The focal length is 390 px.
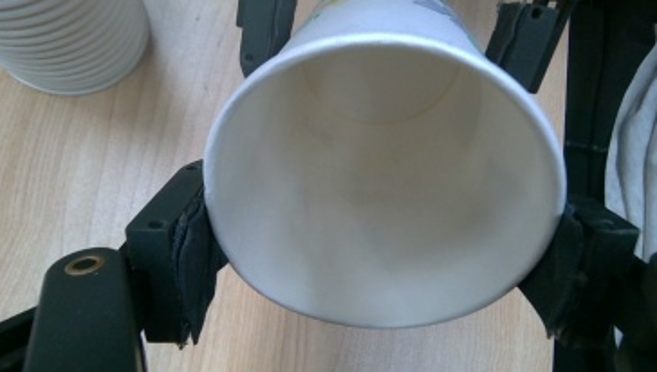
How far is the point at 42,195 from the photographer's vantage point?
0.174m

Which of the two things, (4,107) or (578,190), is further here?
(578,190)

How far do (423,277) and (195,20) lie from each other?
0.582 feet

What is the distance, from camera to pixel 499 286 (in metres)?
0.086

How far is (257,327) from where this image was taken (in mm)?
184

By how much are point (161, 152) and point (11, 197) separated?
0.221 ft

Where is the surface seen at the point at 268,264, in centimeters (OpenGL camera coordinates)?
(-1.4, -1.8, -9.2)

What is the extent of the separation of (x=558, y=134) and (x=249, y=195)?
0.215 m

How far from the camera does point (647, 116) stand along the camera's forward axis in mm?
247

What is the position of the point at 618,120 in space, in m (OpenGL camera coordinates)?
(0.189, 0.043, -0.258)

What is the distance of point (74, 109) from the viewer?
0.601ft

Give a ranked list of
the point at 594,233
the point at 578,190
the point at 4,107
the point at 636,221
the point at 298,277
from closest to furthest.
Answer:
1. the point at 594,233
2. the point at 298,277
3. the point at 4,107
4. the point at 636,221
5. the point at 578,190

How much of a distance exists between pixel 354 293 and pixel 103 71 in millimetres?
156

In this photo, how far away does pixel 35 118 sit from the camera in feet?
0.587

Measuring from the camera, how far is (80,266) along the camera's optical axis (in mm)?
66

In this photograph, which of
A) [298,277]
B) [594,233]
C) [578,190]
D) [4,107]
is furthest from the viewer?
[578,190]

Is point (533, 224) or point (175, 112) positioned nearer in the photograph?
point (533, 224)

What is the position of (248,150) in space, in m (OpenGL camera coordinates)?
(-0.019, 0.008, -0.091)

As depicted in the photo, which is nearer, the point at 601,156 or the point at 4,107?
the point at 4,107

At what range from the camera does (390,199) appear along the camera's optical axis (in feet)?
0.391

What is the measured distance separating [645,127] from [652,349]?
23.8cm

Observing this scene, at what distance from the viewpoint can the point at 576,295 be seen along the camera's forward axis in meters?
0.074
